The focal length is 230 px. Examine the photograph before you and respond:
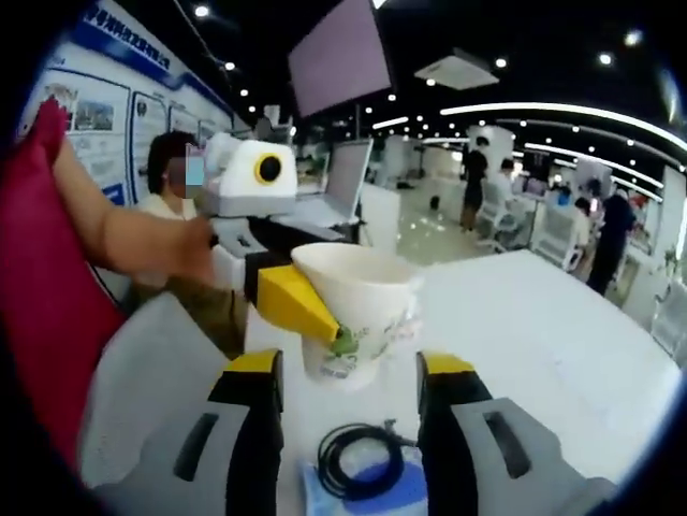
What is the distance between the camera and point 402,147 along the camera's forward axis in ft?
15.883

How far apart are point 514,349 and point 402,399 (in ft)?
0.919

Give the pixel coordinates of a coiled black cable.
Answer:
[360,456]

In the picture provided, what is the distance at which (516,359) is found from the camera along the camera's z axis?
33.5 cm

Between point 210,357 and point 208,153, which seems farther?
point 210,357

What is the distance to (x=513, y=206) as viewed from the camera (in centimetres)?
241.3

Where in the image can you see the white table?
[558, 323]

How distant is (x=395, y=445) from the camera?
21.2 cm

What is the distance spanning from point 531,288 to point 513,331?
283 mm

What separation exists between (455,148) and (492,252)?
2931 mm

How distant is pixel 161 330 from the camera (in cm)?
20.4

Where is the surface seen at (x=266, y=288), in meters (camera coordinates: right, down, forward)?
(-0.040, 0.017, 0.107)

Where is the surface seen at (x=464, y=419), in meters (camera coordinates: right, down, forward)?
(0.035, 0.050, 0.048)

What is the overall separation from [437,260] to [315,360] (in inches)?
107.20

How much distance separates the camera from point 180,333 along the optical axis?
0.235 m

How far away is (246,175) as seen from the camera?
15.9 cm

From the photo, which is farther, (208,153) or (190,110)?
(190,110)

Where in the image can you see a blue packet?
(404, 493)

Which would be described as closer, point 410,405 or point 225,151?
point 225,151

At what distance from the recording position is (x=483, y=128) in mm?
3800
